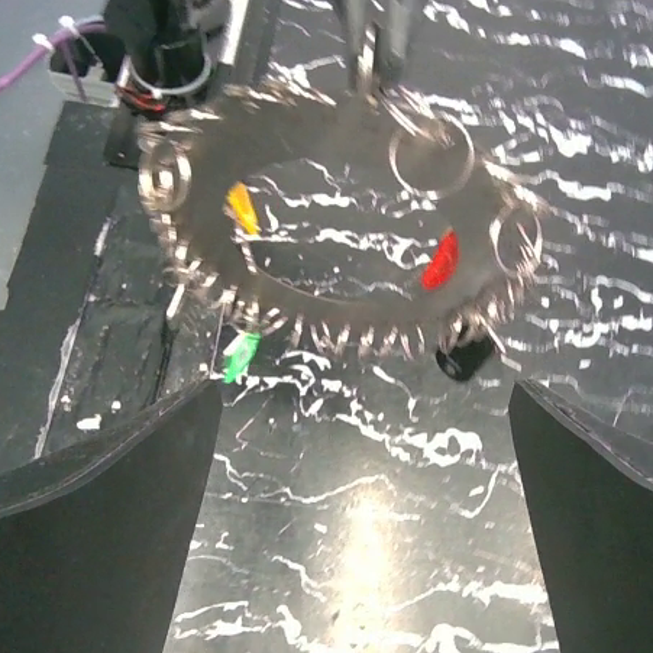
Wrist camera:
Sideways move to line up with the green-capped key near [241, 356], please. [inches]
My estimate is 3.6 in left.
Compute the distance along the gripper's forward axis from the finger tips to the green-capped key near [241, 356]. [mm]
Estimated 163 mm.
